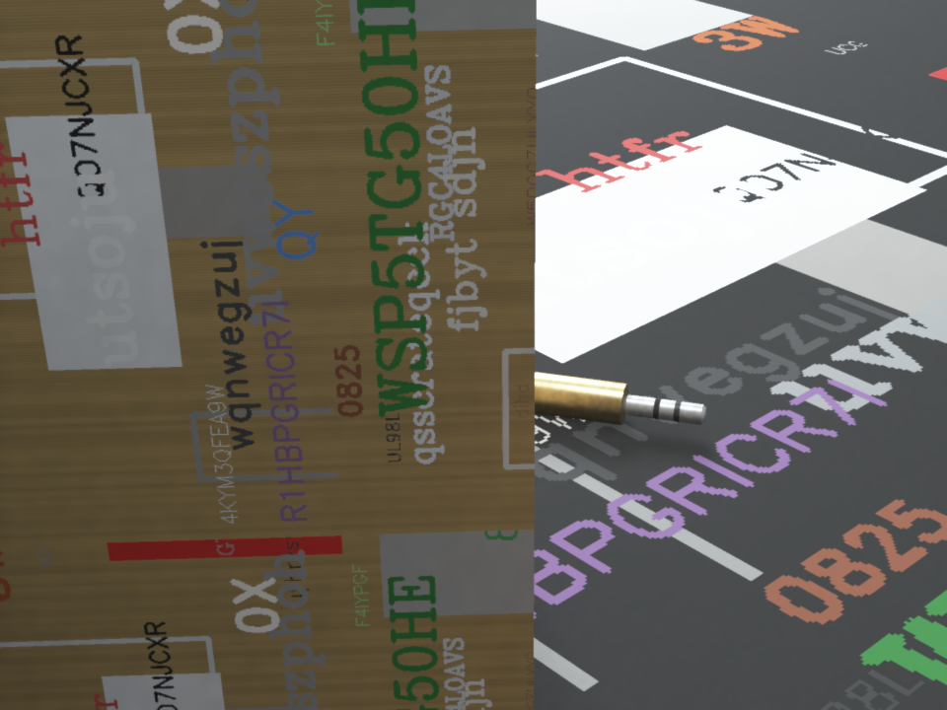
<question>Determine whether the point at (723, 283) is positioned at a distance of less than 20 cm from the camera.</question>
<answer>no</answer>
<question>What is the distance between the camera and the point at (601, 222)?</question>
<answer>34.0 cm</answer>
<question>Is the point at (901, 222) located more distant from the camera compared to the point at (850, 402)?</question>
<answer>yes</answer>
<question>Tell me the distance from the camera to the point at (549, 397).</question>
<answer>26.3 cm</answer>
